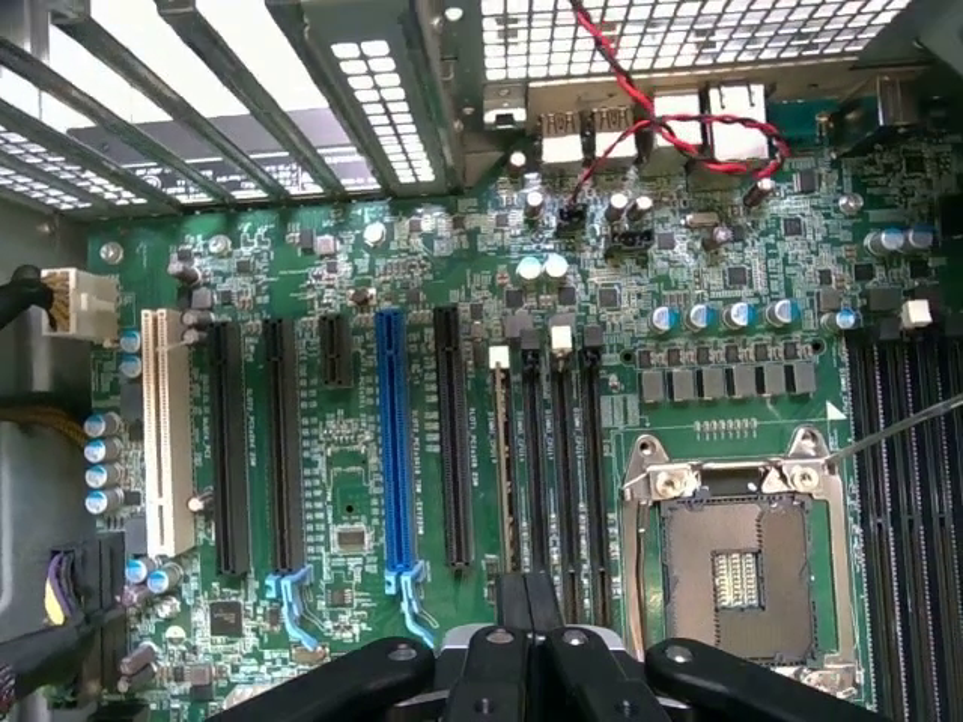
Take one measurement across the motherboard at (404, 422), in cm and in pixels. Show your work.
Actual size ~ 26.4 cm
Edges: (121, 428), (852, 413)
Size in the image = sqrt((852 - 121)**2 + (428 - 413)**2) = 731 px
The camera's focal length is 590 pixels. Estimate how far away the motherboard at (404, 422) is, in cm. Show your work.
Distance from the camera = focal length * actual size / size in the image = 590 * 26.4 / 731 = 21.3 cm
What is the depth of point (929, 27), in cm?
16.0
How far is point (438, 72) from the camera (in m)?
0.14
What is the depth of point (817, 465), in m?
0.20
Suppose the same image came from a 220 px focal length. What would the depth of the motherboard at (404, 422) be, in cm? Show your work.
Distance from the camera = focal length * actual size / size in the image = 220 * 26.4 / 731 = 7.9 cm
